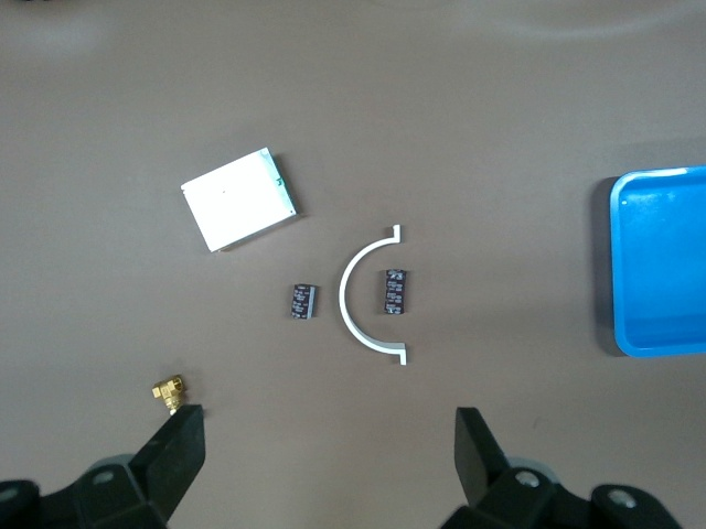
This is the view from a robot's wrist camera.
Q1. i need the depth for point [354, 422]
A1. Point [354, 422] lies at roughly 0.642 m from the camera.

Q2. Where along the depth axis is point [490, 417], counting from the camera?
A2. Point [490, 417] lies at roughly 0.641 m from the camera.

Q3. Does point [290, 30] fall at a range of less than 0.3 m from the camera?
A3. no

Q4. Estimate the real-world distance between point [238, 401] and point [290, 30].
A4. From point [238, 401] to point [290, 30] it is 0.545 m.

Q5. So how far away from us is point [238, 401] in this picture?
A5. Relative to the camera, point [238, 401] sits at a depth of 0.640 m.

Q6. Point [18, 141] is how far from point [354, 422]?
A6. From point [354, 422] to point [18, 141] it is 0.638 m.

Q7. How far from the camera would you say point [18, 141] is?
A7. The distance between the lens and point [18, 141] is 0.610 m.

